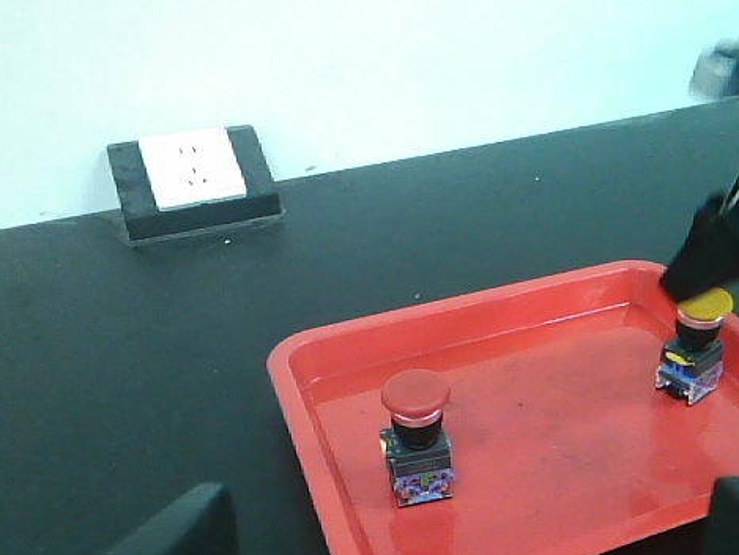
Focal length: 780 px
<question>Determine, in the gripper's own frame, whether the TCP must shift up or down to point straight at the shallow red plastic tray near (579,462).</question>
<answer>down</answer>
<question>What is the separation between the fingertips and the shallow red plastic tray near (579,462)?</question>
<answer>37.6 centimeters</answer>
